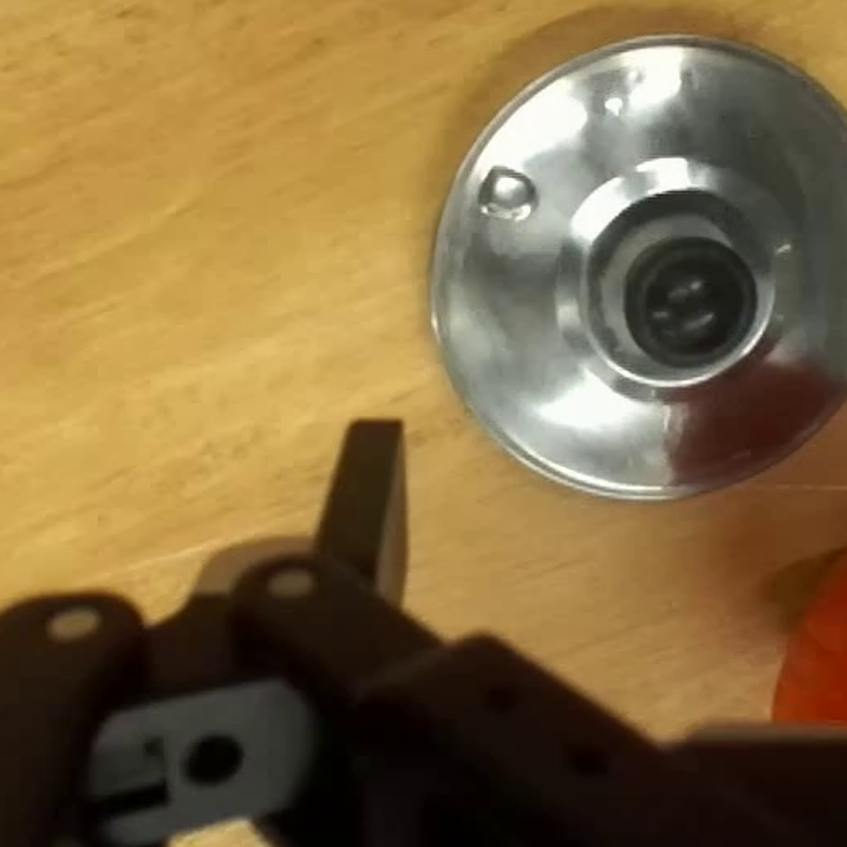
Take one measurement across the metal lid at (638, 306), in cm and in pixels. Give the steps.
Real size: about 9.2 cm
Edge pixels: (544, 472), (779, 61)
Apparent size = sqrt((779 - 544)^2 + (472 - 61)^2) = 473 px
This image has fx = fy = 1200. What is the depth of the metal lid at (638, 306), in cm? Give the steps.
Distance = focal length * real size / apparent size = 1200 * 9.2 / 473 = 23.3 cm
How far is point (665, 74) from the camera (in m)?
0.222
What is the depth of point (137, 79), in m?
0.220
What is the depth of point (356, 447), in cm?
14.3
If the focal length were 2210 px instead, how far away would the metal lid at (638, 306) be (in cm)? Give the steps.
Distance = focal length * real size / apparent size = 2210 * 9.2 / 473 = 43.0 cm
